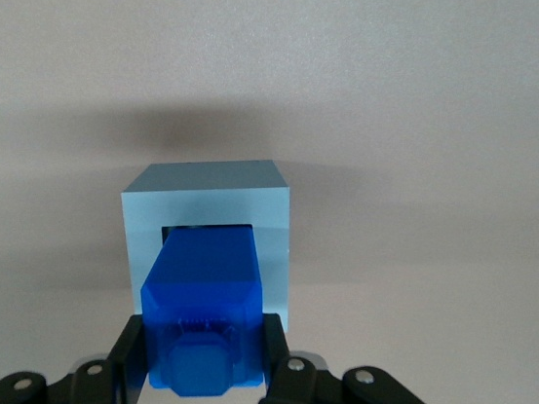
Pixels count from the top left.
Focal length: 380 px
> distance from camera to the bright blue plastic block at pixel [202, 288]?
Around 5.6 inches.
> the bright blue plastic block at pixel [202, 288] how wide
Around 1.7 inches across.
